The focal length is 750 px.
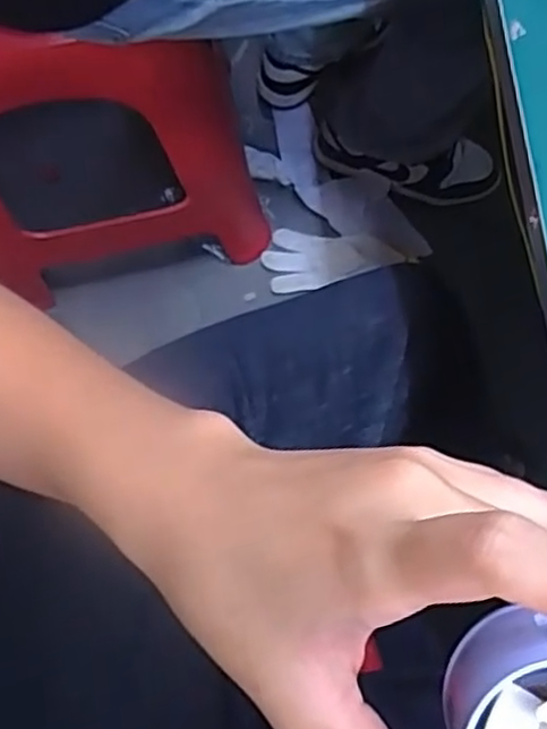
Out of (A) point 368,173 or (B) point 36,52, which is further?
(A) point 368,173

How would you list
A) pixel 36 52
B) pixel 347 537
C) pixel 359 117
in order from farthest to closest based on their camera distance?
pixel 359 117 > pixel 36 52 > pixel 347 537

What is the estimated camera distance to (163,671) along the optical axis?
12.41 inches

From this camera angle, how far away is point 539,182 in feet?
0.94

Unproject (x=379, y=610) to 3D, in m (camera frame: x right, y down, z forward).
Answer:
(0.024, 0.055, 0.165)

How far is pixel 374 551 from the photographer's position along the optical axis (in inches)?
6.45

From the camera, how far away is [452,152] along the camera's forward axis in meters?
1.00

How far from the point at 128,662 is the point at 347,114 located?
785mm

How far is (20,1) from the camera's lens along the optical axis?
0.62 m

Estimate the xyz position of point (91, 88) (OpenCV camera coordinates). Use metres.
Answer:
(-0.157, -0.244, 0.688)

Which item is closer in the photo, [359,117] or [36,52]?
[36,52]

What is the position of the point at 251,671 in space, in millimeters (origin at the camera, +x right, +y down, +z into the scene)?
(-4, 76, 190)

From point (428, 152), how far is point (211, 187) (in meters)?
0.29

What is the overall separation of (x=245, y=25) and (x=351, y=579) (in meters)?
0.56

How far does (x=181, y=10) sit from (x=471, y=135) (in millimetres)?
517

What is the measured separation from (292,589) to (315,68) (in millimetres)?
976

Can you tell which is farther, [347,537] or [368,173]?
[368,173]

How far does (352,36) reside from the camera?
96.0 centimetres

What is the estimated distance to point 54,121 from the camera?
0.84m

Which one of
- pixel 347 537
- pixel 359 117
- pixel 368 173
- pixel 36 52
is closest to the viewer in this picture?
pixel 347 537

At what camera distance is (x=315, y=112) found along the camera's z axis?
3.642ft

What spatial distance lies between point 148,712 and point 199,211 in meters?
0.77

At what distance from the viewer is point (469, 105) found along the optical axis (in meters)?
0.84
